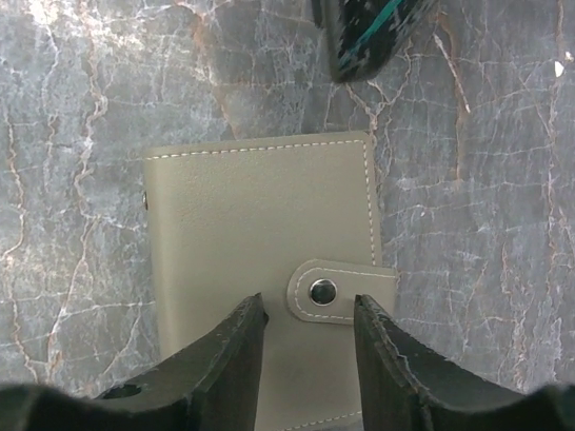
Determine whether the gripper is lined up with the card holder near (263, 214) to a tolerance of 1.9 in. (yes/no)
yes
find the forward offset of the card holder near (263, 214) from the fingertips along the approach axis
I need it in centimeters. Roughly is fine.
2 cm
